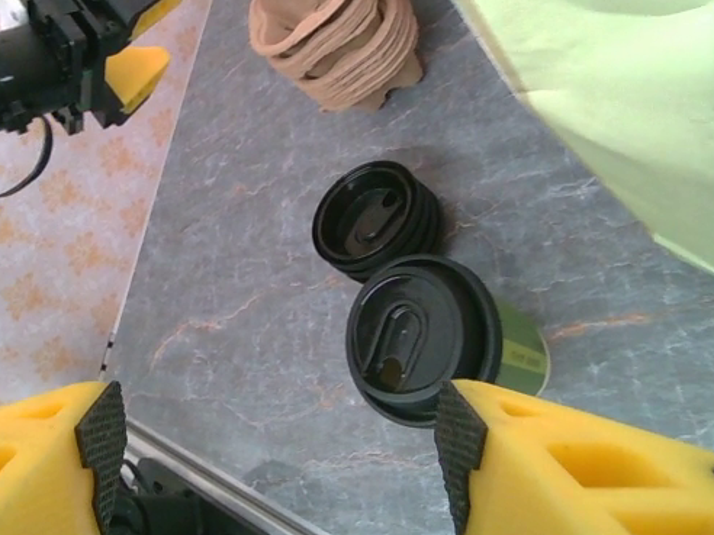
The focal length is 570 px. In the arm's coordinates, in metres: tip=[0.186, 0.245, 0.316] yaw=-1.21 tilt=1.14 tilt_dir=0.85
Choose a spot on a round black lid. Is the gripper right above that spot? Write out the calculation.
Round black lid: pixel (424, 324)
Where the gripper would land: (711, 460)
Gap right in the picture: about -0.079 m
Gap up in the picture: about 0.061 m
Picture right, in the arm's axes = (cos(yaw), sin(yaw)) = (cos(-1.21), sin(-1.21)) = (0.353, -0.936)
Picture up, in the arm's axes = (-sin(yaw), cos(yaw)) = (0.936, 0.353)
Move = gap right * picture right + gap up * picture up = -0.079 * (0.353, -0.936) + 0.061 * (0.936, 0.353) = (0.029, 0.095) m
Target = tip + move = (0.186, 0.245) + (0.029, 0.095) = (0.215, 0.340) m
Distance to move = sqrt(0.029^2 + 0.095^2) = 0.099 m
Lined up (within 0.02 m)? 0.099 >= 0.02, so no
